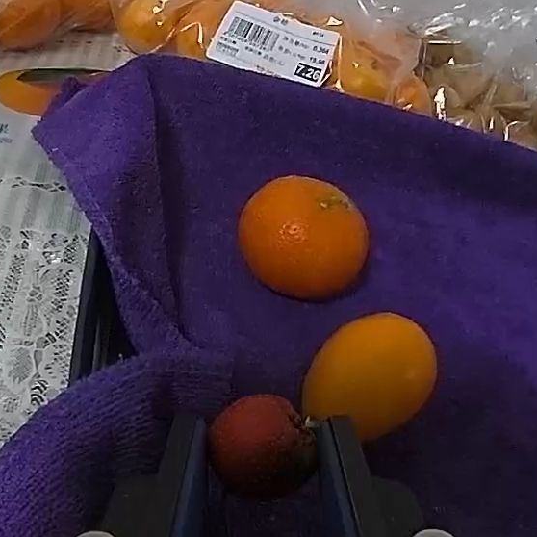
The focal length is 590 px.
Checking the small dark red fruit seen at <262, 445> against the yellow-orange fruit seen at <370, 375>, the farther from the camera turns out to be the yellow-orange fruit.
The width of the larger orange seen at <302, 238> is 4.2 centimetres.
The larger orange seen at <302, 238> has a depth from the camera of 17.6 centimetres.
